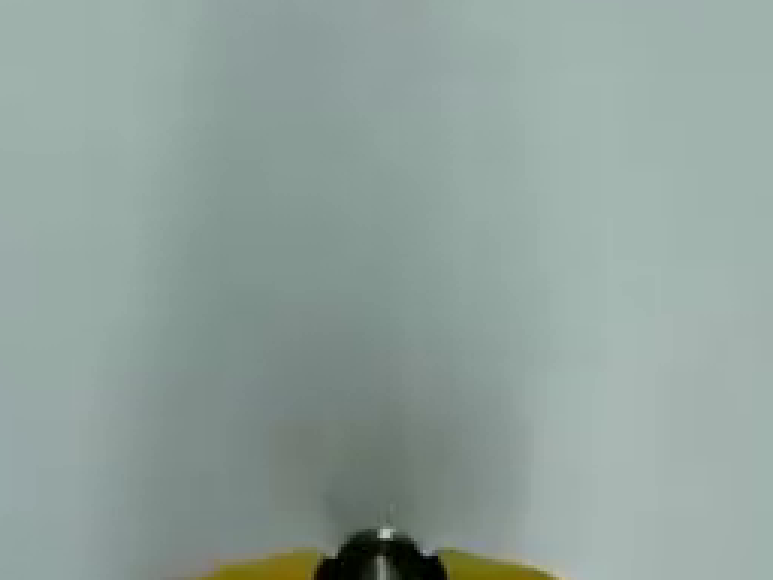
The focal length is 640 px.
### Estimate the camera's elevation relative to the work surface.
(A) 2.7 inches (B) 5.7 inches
B

